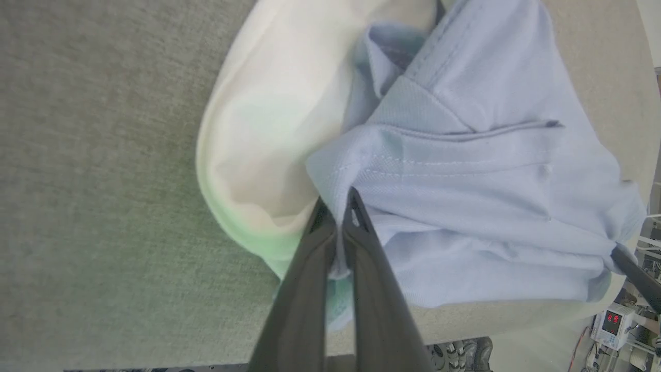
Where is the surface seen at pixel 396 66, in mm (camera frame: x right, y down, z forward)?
(30, -50, 114)

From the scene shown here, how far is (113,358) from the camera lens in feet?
0.329

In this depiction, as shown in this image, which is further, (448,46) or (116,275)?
(448,46)

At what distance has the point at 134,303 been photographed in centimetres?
9.3

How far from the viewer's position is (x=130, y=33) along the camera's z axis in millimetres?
73

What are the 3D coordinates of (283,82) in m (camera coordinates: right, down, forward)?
(-0.017, -0.035, 0.095)

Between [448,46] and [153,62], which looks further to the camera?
[448,46]

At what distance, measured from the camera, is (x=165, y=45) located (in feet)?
0.252

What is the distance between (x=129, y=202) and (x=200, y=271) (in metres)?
0.036

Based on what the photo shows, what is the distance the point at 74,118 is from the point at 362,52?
10.1cm

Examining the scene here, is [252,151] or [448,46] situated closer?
[252,151]

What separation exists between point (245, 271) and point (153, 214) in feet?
0.136

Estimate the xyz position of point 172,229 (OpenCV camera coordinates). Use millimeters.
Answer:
(-56, 19, 89)

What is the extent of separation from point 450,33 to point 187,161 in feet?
0.406

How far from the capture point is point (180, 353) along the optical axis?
110mm

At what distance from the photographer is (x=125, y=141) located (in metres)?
0.078

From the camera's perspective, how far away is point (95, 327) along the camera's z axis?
0.298ft

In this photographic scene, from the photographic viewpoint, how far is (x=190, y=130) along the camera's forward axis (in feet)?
0.278

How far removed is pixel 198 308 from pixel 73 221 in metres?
0.055

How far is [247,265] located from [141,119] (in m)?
0.066

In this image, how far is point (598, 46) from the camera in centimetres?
20.8
